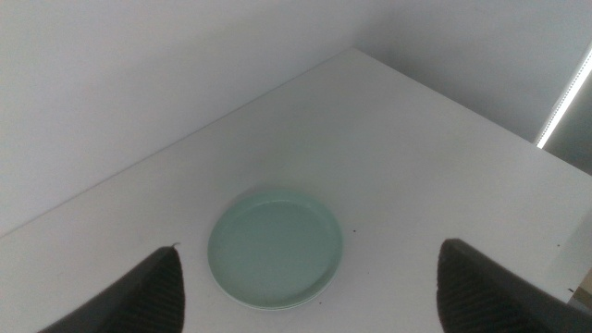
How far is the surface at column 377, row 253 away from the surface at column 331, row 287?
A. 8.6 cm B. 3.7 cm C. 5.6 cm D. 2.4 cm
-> A.
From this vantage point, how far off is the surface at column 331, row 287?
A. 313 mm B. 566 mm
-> B.
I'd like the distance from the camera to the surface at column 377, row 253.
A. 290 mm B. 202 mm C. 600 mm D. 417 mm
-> C.
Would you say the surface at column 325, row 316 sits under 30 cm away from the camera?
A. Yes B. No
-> B.
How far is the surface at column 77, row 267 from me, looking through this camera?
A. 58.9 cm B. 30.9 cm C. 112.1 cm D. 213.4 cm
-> A.
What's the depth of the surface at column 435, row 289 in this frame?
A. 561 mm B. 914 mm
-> A.
